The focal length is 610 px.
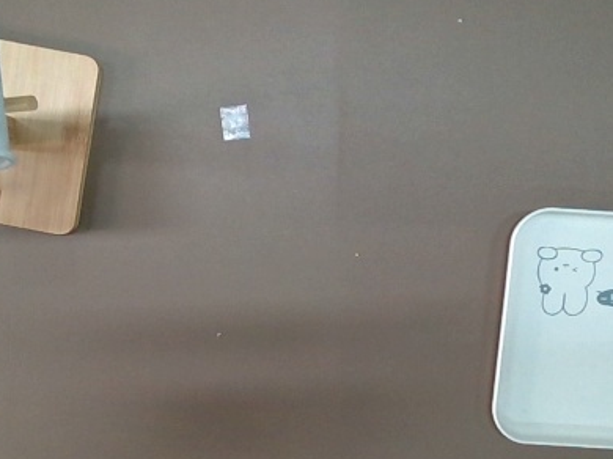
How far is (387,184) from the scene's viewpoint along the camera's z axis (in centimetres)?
56.5

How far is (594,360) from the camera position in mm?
580

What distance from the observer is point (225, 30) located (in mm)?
551

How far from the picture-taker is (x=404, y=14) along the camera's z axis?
560 mm

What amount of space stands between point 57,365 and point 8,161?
29.8cm

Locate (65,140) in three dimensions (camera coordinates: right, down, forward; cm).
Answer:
(-21.6, -7.9, 53.5)

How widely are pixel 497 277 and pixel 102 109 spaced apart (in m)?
0.39

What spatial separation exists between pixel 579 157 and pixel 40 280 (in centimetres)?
50.7

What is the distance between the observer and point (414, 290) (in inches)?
22.42

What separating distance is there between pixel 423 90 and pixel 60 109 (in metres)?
0.32

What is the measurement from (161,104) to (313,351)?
0.27m

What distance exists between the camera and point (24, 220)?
1.754 feet

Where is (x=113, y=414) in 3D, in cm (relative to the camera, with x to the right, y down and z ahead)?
(-18.3, 17.5, 55.6)

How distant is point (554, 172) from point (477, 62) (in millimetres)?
122

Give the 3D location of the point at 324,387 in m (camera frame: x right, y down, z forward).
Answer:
(0.017, 0.149, 0.567)

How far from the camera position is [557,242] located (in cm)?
57.3

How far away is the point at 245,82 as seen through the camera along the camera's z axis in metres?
0.55

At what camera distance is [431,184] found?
1.861 ft
